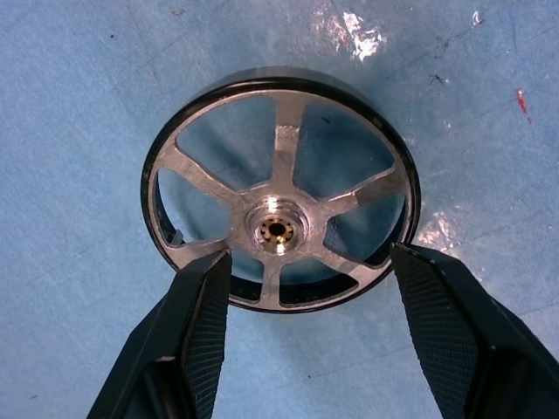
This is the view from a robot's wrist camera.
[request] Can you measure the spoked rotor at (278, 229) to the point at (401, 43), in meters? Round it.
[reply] 0.07 meters
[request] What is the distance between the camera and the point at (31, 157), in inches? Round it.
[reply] 5 inches
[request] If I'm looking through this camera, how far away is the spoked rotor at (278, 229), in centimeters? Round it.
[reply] 11 centimeters
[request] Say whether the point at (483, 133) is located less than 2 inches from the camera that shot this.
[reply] no
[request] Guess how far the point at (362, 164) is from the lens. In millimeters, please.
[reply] 117 millimeters
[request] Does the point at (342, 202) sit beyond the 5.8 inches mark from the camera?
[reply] no
